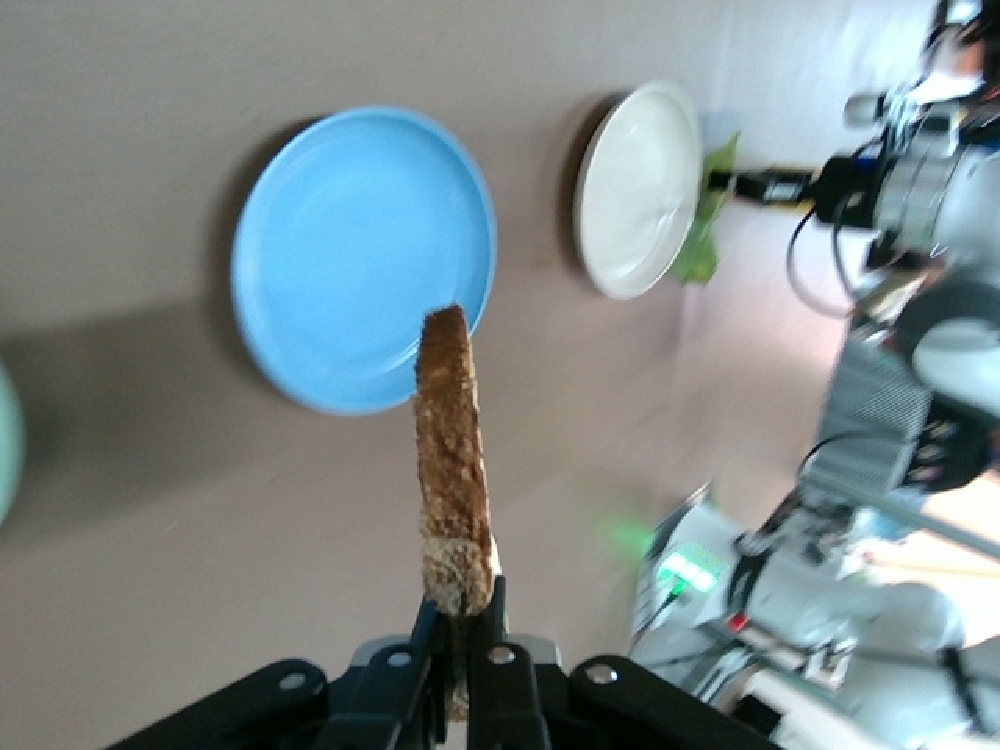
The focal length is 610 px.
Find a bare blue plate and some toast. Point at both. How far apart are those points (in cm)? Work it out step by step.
Bare blue plate: at (364, 260), depth: about 41.5 cm
Toast: at (447, 453), depth: about 12.8 cm
Gap across the image: about 12.9 cm
Depth gap = 41.5 - 12.8 = 28.7 cm
Distance = sqrt(gap across the image^2 + depth gap^2) = sqrt(12.9^2 + 28.7^2) = 31.5 cm
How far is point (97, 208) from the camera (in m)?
0.30
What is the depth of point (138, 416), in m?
0.35
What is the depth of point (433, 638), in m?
0.13
